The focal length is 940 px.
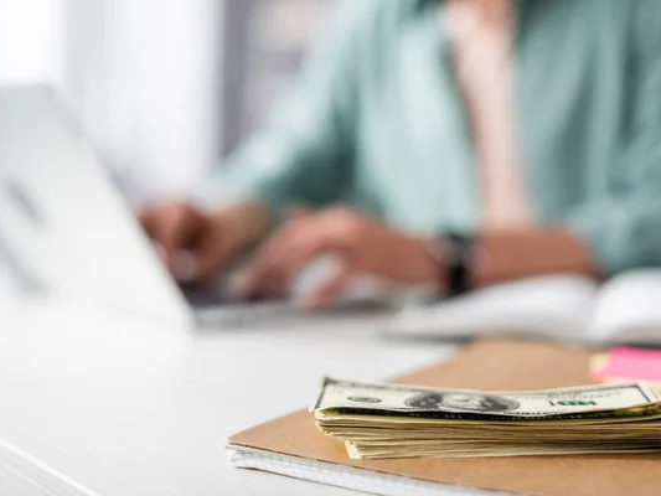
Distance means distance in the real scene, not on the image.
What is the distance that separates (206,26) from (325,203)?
2008 mm

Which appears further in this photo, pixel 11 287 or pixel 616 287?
pixel 11 287

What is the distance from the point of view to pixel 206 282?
1258 mm

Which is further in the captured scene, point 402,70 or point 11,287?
point 402,70

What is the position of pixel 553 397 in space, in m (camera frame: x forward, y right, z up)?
(0.54, 0.13, -0.09)

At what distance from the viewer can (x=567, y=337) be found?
0.92 m

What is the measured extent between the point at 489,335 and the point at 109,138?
10.1 feet

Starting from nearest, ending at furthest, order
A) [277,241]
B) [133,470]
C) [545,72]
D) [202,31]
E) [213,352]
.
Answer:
[133,470] < [213,352] < [277,241] < [545,72] < [202,31]

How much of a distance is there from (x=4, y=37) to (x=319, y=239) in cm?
262

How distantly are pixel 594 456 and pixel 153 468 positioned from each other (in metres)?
0.24

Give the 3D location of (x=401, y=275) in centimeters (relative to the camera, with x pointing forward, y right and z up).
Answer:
(113, 9, -3)

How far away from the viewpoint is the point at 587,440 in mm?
501

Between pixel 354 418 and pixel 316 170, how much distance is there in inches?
52.8

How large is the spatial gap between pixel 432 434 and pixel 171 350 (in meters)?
0.43

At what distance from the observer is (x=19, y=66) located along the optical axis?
3.38 m

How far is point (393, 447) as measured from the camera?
49 centimetres

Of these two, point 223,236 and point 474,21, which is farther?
point 474,21

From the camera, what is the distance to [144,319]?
1031 mm

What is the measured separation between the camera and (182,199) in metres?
1.33

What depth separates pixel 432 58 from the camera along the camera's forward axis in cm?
163

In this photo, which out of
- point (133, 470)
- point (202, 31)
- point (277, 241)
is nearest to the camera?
point (133, 470)

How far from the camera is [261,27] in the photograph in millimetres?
3616

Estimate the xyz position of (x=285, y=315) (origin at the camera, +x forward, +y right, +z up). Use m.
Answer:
(1.08, -0.05, -0.08)
